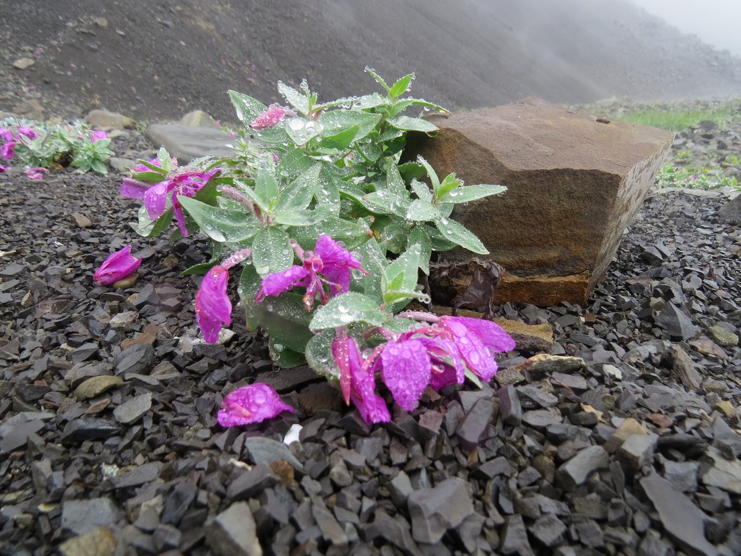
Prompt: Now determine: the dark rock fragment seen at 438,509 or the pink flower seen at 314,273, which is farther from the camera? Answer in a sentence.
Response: It's the pink flower.

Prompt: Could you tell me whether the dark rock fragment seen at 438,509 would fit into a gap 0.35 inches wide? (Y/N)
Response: N

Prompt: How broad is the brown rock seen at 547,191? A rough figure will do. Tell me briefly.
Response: 5 inches, roughly.

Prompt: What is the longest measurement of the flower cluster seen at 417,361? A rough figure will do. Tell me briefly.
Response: 2 inches end to end.

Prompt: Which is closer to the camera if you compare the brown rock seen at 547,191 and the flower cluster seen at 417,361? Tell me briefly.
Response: The flower cluster, I think.

